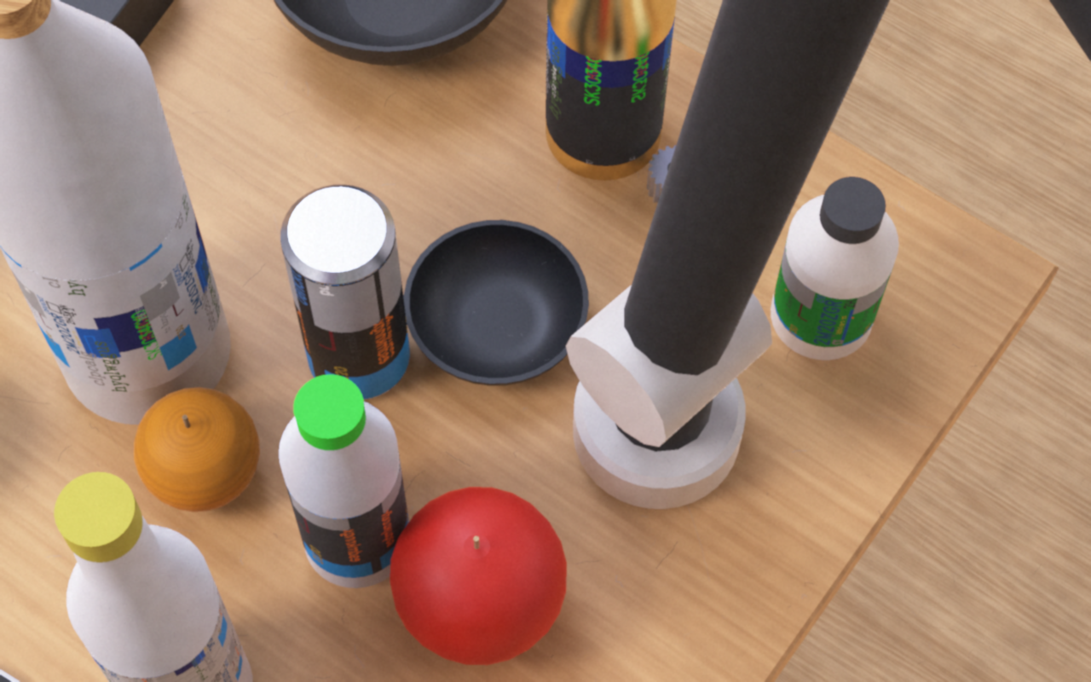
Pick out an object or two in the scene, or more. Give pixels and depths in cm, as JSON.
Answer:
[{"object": "can", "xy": [348, 286], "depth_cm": 88.7}]

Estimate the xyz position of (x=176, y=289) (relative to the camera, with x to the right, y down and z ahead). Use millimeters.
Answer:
(-172, -24, 902)

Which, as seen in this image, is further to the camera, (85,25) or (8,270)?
(8,270)

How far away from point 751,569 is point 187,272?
31.1 cm

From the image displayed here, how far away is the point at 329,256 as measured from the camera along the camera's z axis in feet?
2.90

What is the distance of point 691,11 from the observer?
2050mm

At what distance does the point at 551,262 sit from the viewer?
1022 millimetres

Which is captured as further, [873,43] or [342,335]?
[873,43]

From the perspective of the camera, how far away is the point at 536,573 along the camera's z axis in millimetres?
887

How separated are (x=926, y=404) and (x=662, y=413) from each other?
19.8 cm

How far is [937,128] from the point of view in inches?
78.20

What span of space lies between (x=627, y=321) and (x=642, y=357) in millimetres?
17

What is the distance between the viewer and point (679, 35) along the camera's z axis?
2036mm

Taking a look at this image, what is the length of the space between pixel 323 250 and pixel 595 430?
6.59 inches

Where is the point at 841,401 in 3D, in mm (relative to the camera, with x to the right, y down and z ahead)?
(153, 32, 1002)

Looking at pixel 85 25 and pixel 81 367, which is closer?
pixel 85 25

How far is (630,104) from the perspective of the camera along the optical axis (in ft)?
3.27

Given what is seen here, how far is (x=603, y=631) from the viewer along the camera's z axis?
3.103ft
